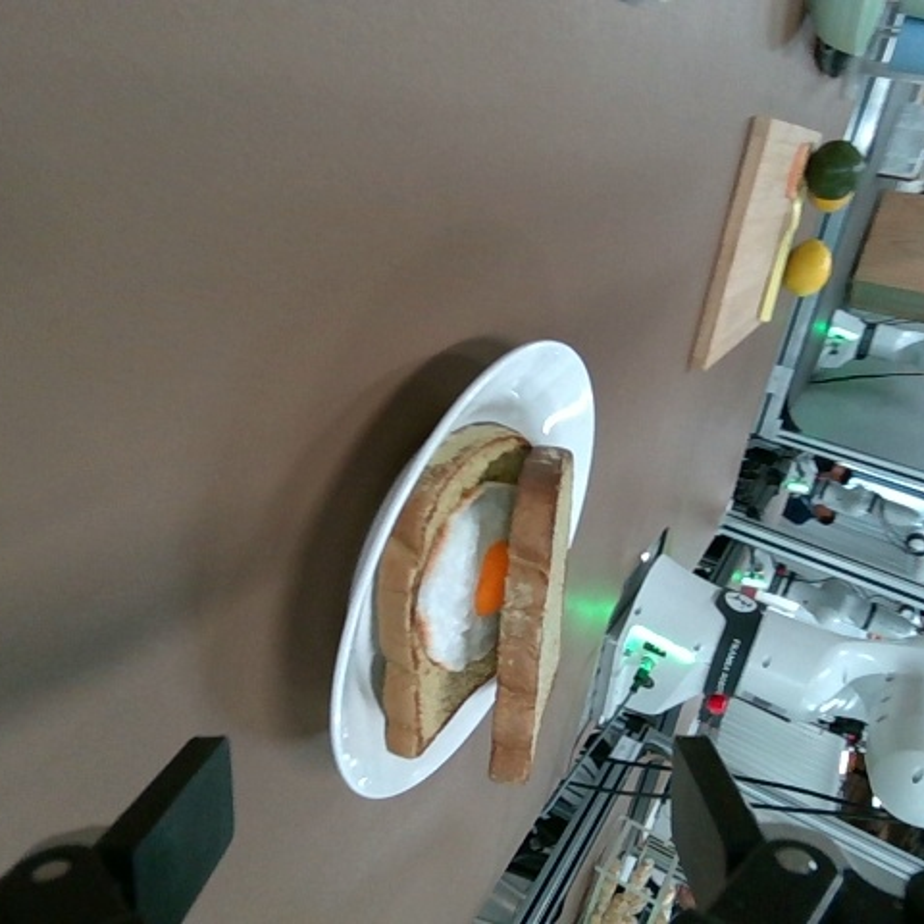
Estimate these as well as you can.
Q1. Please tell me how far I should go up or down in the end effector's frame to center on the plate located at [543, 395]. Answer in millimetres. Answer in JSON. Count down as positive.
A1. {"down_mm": -81}

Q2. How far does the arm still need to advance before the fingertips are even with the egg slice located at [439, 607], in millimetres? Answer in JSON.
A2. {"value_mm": 150}

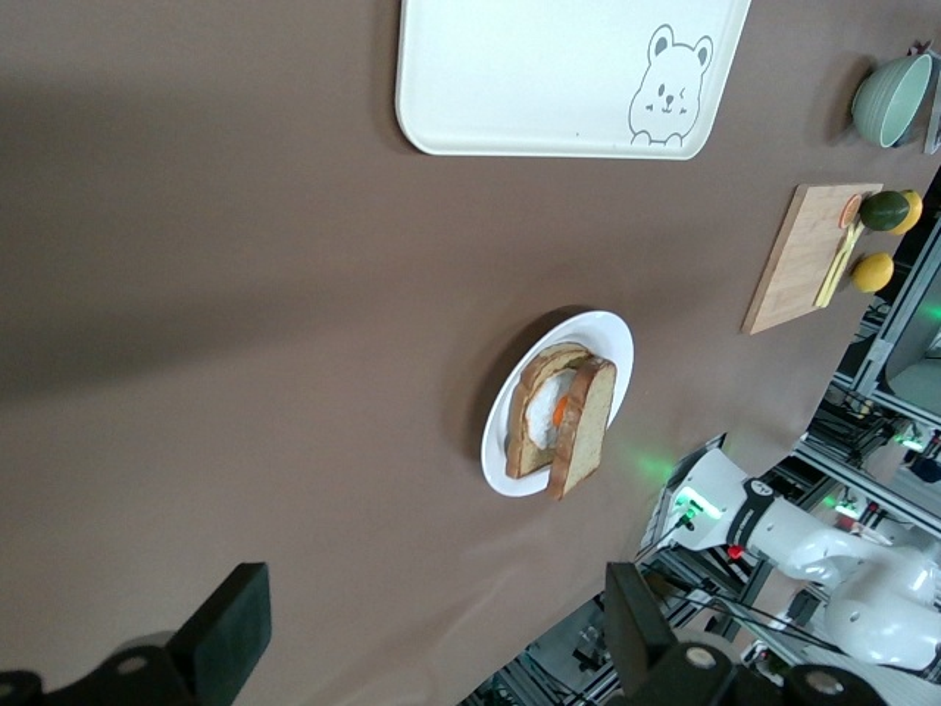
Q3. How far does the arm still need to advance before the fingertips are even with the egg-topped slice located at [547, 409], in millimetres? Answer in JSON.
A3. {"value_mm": 414}

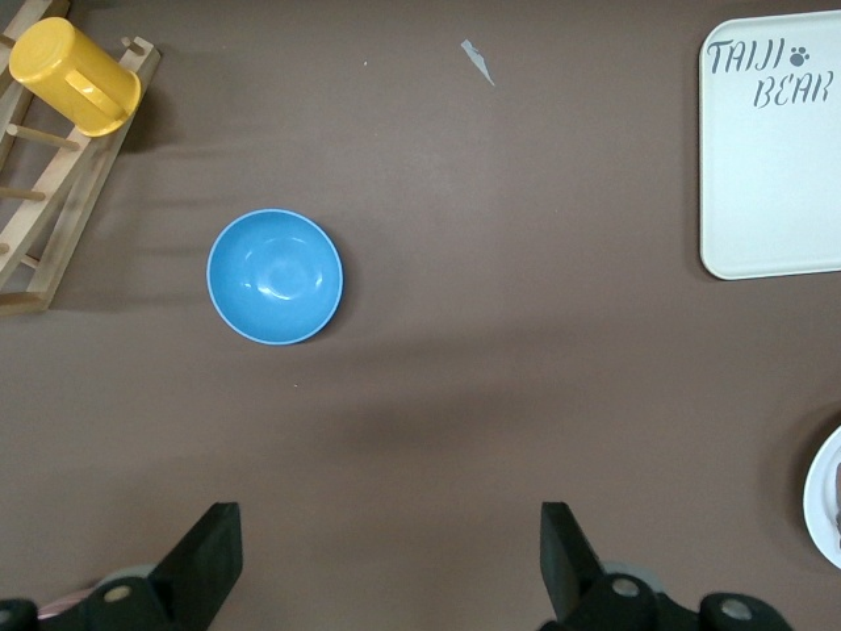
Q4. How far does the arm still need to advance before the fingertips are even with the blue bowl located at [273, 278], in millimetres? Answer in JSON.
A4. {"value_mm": 386}

